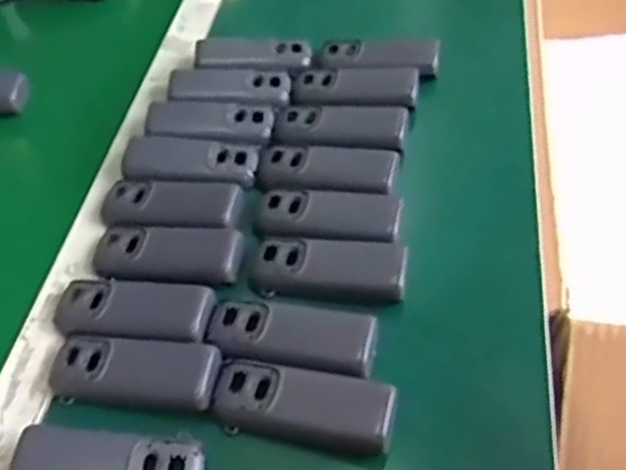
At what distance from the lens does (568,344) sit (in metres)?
0.463

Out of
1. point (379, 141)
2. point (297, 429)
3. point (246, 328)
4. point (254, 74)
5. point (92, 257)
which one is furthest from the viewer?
point (254, 74)

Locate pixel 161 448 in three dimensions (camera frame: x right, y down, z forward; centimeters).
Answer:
(-8.5, 12.0, 39.1)

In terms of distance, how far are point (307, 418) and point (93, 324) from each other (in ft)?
0.505

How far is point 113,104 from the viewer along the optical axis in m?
0.901

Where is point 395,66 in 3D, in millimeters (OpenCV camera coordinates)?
(70, -142, 599)

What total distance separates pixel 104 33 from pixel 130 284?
1.688ft

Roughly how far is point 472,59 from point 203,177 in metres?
0.253

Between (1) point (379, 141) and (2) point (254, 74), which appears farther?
(2) point (254, 74)

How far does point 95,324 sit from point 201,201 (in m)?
0.118

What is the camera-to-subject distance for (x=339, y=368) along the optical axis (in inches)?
16.59

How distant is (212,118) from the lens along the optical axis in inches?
22.46

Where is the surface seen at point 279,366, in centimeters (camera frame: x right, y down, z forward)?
(-2.0, 7.9, 42.2)

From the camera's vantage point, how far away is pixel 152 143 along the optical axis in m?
0.551

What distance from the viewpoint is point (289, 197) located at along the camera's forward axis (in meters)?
0.508

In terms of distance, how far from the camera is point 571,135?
2.198ft

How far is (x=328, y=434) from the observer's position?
0.397 meters

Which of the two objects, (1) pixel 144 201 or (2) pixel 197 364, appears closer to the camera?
(2) pixel 197 364

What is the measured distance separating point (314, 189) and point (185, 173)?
0.332 feet

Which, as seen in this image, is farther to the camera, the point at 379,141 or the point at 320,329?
the point at 379,141

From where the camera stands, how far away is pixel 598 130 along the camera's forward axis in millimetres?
663

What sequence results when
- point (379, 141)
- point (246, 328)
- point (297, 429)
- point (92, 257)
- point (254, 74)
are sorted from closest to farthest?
point (297, 429)
point (246, 328)
point (92, 257)
point (379, 141)
point (254, 74)
